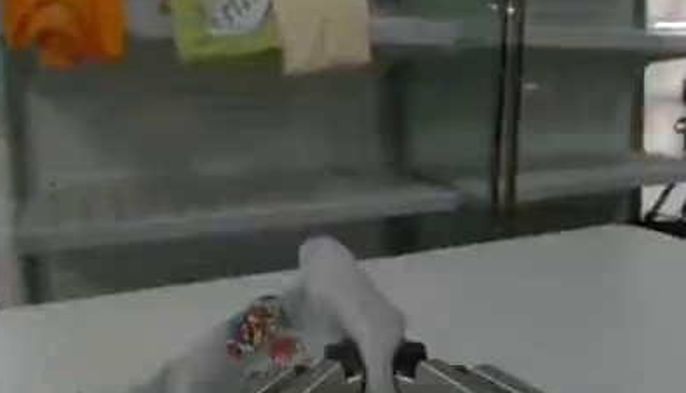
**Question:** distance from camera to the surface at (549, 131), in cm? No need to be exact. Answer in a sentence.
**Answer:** The surface at (549, 131) has a depth from the camera of 186 cm.

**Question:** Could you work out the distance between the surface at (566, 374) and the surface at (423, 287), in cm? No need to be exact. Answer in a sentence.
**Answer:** Going straight from the surface at (566, 374) to the surface at (423, 287) covers 18 cm.

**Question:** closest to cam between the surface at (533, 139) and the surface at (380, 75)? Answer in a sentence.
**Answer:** Measured from the camera, the closer of the surface at (533, 139) and the surface at (380, 75) is the surface at (380, 75).

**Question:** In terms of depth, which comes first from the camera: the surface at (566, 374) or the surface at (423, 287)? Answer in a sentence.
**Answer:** Comparing the surface at (566, 374) and the surface at (423, 287), the smaller distance from the camera belongs to the surface at (566, 374).

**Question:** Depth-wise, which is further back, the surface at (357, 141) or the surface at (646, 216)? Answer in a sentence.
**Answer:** Of the surface at (357, 141) and the surface at (646, 216), the one farther from the camera is the surface at (646, 216).

